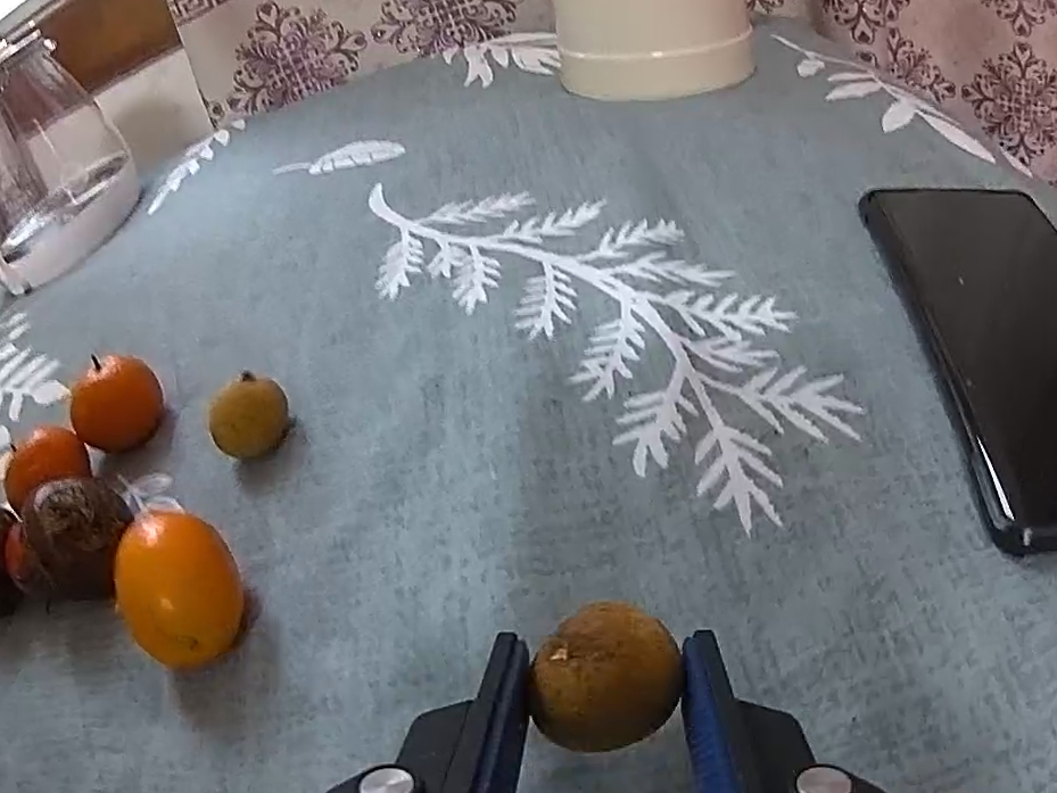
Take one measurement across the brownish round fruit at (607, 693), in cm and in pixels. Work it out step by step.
True span ≈ 2.5 cm
Edge pixels: (607, 602), (607, 750)
Span in pixels = 750 − 602 = 148 px
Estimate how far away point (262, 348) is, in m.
0.26
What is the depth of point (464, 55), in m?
0.48
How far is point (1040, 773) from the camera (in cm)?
10.8
